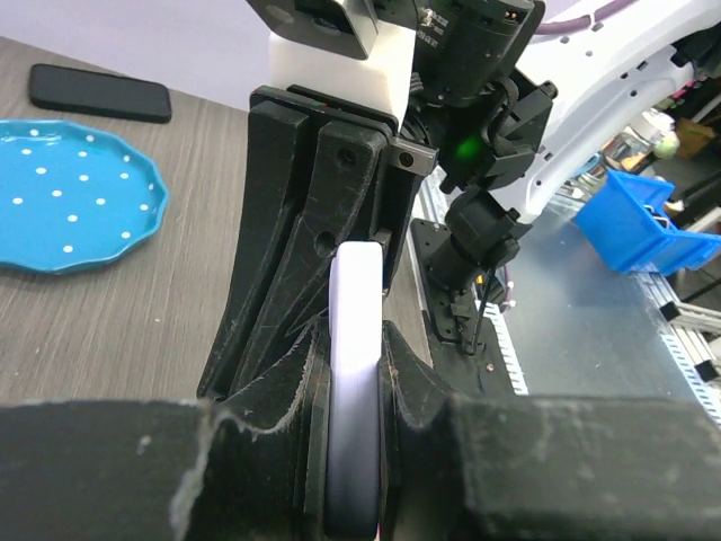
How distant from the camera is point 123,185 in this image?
467mm

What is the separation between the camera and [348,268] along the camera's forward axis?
0.11m

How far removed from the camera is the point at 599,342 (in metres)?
0.65

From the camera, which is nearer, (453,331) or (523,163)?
(523,163)

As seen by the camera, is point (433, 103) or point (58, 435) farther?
point (433, 103)

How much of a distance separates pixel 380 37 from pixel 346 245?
83 millimetres

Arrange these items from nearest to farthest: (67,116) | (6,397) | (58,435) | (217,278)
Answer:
1. (58,435)
2. (6,397)
3. (217,278)
4. (67,116)

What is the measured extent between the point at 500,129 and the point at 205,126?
452 mm

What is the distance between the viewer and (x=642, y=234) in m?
0.73

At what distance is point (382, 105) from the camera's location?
169 mm

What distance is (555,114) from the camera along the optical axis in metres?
0.30

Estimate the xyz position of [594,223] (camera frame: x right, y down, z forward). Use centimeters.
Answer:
(43.2, -9.1, 81.6)

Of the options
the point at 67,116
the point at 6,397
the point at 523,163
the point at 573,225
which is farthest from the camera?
the point at 573,225

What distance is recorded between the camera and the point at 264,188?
0.17 m

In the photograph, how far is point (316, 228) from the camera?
0.17m

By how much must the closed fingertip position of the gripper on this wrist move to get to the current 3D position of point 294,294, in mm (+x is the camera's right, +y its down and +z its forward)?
(-23, -10, 22)

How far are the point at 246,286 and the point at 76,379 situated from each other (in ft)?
0.84

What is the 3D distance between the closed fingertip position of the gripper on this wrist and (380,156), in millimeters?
62

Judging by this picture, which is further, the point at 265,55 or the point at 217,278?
the point at 265,55

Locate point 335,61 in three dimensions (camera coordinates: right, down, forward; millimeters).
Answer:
(-10, -78, 163)

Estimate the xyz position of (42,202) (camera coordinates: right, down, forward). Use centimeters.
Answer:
(-30.4, -6.7, 41.6)

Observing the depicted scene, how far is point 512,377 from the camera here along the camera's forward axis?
21.04 inches

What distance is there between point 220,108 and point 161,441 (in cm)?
67.7

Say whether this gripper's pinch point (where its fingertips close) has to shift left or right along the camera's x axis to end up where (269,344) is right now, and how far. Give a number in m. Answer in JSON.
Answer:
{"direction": "left", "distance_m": 0.032}

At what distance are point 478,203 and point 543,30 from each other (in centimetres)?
20.6

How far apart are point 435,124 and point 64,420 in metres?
0.24

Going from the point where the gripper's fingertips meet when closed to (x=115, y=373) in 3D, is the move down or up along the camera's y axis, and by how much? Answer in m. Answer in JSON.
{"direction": "down", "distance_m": 0.064}
